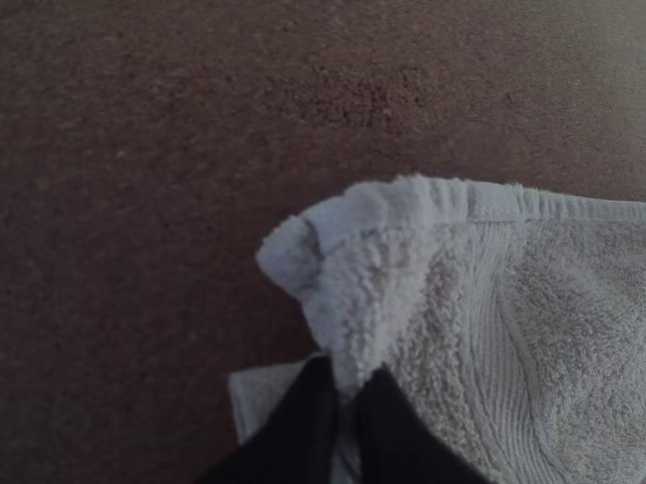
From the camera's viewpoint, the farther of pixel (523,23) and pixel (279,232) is pixel (523,23).
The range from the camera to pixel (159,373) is 10.1 centimetres.
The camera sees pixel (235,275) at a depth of 11.3 centimetres.
